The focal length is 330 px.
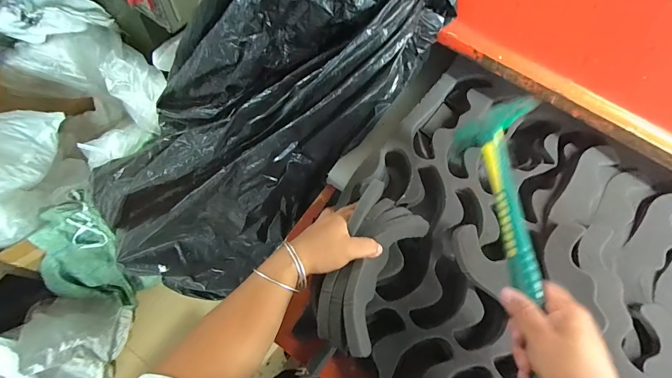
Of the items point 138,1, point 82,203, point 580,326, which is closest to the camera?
point 580,326

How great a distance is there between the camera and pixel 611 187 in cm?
50.5

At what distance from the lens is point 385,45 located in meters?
0.453

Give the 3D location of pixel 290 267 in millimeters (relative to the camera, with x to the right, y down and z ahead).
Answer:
(-54, 92, 392)

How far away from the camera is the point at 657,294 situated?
1.457ft

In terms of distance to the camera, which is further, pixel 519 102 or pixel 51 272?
pixel 51 272

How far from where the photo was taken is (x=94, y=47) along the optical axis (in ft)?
3.497

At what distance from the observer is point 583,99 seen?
1.571ft

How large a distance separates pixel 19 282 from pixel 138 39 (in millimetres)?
822

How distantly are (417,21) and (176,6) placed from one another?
2.167 ft

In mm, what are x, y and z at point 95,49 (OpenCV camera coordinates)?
(-758, -440, 1056)

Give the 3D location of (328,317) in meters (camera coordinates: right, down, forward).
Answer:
(-0.009, 0.150, 0.391)

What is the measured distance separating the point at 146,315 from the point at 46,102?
900mm

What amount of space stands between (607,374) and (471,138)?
0.268m

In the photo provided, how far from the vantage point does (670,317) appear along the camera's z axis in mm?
428

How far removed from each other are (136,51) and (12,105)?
1.304 ft

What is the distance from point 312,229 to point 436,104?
29.8 cm

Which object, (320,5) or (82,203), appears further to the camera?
(82,203)

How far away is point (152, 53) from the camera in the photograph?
0.974m

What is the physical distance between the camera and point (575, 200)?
0.485 metres

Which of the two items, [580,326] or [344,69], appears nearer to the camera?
[580,326]

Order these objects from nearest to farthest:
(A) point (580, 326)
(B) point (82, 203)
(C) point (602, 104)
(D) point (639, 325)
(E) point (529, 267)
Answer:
1. (A) point (580, 326)
2. (E) point (529, 267)
3. (D) point (639, 325)
4. (C) point (602, 104)
5. (B) point (82, 203)

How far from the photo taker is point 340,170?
55.6cm
